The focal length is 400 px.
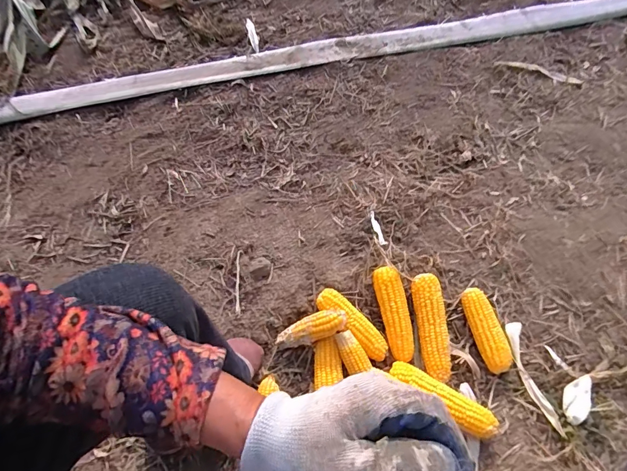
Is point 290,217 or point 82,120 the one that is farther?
point 82,120

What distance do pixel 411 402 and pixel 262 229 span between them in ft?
2.205

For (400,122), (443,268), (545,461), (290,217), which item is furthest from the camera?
(400,122)

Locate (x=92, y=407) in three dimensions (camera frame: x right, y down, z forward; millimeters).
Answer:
(-150, 116, 268)

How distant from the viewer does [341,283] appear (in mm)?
798

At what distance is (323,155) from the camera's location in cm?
99.9

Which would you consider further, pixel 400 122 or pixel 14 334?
pixel 400 122

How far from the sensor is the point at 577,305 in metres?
0.785

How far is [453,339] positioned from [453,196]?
0.332 m

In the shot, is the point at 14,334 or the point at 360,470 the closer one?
the point at 360,470

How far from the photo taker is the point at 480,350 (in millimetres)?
727

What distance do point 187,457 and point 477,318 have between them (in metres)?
0.568

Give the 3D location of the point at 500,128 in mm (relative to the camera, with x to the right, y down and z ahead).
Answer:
(500, -288, 1061)

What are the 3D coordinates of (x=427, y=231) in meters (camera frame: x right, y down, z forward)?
(0.247, -0.010, 0.860)

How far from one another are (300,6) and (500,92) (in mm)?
723

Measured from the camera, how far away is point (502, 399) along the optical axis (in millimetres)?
712

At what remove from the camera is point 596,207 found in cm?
89.9

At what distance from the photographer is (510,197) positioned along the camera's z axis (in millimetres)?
923

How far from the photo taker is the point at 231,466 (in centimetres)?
66.2

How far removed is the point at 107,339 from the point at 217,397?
90 mm

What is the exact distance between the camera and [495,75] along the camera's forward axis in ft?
3.772

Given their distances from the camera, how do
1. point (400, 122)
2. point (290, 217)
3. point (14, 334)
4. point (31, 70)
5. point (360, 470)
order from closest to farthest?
point (360, 470), point (14, 334), point (290, 217), point (400, 122), point (31, 70)

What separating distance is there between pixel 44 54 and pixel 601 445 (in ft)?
5.669
